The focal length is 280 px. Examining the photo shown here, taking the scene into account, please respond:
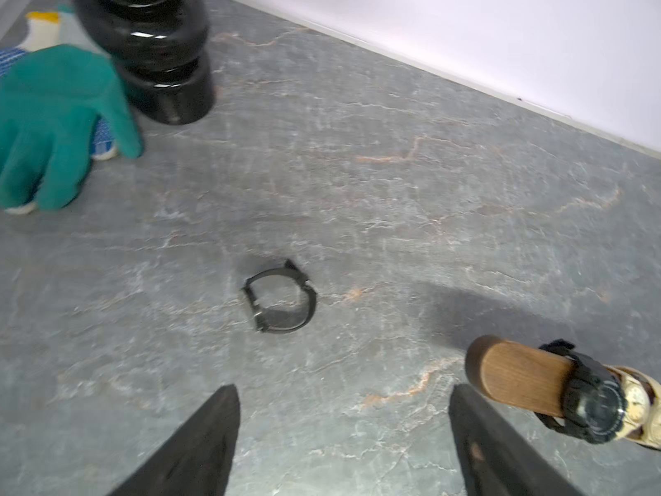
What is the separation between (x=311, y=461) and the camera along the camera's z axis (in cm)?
25.3

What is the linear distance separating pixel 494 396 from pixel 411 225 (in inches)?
7.61

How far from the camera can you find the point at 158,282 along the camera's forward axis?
0.881ft

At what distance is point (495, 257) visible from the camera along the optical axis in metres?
0.368

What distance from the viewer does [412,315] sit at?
317 mm

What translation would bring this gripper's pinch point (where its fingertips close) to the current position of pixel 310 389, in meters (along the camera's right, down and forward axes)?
(-0.022, 0.077, 0.174)

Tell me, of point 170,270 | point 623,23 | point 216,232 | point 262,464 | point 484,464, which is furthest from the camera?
point 623,23

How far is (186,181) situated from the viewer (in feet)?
1.002

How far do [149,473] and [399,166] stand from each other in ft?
1.228

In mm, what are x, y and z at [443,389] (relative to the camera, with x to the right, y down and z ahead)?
(123, 143, 299)

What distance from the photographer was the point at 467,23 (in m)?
0.412

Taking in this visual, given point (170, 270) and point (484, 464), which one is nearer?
point (484, 464)

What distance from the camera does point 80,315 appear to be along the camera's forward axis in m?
0.248

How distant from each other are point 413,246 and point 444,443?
19.9 centimetres

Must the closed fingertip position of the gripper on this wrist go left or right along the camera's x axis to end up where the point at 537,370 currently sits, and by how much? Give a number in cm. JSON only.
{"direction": "right", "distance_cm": 17.6}

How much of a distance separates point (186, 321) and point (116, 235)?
10.4 centimetres

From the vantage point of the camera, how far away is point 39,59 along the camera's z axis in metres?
0.284

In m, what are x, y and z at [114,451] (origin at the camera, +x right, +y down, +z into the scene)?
(-0.170, 0.149, 0.226)

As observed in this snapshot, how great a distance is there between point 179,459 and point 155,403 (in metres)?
0.223

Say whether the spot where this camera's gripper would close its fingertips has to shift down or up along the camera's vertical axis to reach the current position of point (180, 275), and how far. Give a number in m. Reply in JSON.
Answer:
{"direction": "up", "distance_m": 0.024}

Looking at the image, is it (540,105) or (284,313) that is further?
(540,105)

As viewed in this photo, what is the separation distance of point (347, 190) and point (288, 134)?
0.329ft

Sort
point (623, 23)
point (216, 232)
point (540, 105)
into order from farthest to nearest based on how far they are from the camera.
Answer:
1. point (540, 105)
2. point (623, 23)
3. point (216, 232)

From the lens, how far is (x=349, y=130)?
378mm

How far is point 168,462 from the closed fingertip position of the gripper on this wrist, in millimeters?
51

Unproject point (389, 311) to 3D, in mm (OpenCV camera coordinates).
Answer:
(67, 66, 312)
